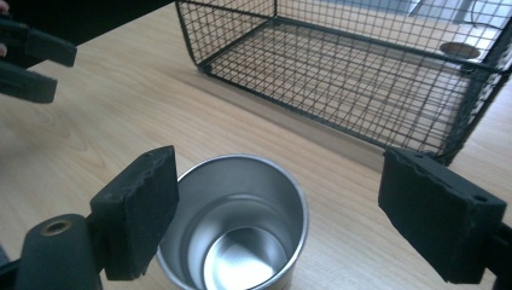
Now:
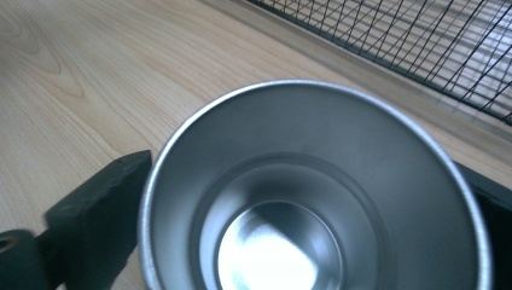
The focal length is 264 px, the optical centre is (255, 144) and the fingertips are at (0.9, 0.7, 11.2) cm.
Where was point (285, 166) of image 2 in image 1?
[241, 202]
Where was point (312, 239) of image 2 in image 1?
[266, 250]
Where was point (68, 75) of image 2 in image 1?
[92, 151]
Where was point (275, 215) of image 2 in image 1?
[241, 237]
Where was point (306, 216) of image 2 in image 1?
[260, 234]
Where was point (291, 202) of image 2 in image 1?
[250, 226]
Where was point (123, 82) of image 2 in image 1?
[132, 152]
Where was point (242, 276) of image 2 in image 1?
[220, 279]
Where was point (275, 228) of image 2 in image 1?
[241, 246]
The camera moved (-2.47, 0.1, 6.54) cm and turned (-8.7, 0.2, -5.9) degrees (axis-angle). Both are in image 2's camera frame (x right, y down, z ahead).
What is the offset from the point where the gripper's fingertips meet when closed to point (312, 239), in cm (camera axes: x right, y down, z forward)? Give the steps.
In image 1: (266, 250)
Lens distortion: small
Without the rotation = (266, 250) rotated by (8.7, -0.2, 5.9) degrees = (256, 206)
Parallax in x = 256 - 312 = -56 px
Pixels from centre = 256 - 255 = 1 px
Depth = (focal length * move right - pixels from centre * move ahead) / parallax = (264 * (-2.47) - 1 * 6.54) / (-56) = (-652.08 - 6.54) / (-56) = -658.62 / (-56) = 11.8 cm
Right of the camera = (x - centre x) * depth / focal length = (312 - 255) * 11.8 / 264 = 2.5 cm
Down from the camera = (y - centre y) * depth / focal length = (239 - 144) * 11.8 / 264 = 4.2 cm
From the fingertips = (right, down, depth) - fingertips = (2.5, 4.2, 11.8) - (0.9, 0.7, 11.2) = (1.6, 3.5, 0.6) cm
Would closing now pinch that exact spot? no
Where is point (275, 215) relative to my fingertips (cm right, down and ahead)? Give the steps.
In image 1: (241, 237)
Lens distortion: small
Without the rotation = (241, 237) rotated by (8.7, -0.2, 5.9) degrees = (234, 192)
Parallax in x = 234 - 275 = -41 px
Pixels from centre = 234 - 255 = -21 px
Depth = (focal length * move right - pixels from centre * move ahead) / parallax = (264 * (-2.47) - (-21) * 6.54) / (-41) = (-652.08 - (-137.34)) / (-41) = -514.74 / (-41) = 12.6 cm
Right of the camera = (x - centre x) * depth / focal length = (275 - 255) * 12.6 / 264 = 1.0 cm
Down from the camera = (y - centre y) * depth / focal length = (215 - 144) * 12.6 / 264 = 3.4 cm
From the fingertips = (right, down, depth) - fingertips = (1.0, 3.4, 12.6) - (0.9, 0.7, 11.2) = (0.1, 2.7, 1.4) cm
Would closing now pinch that exact spot? no
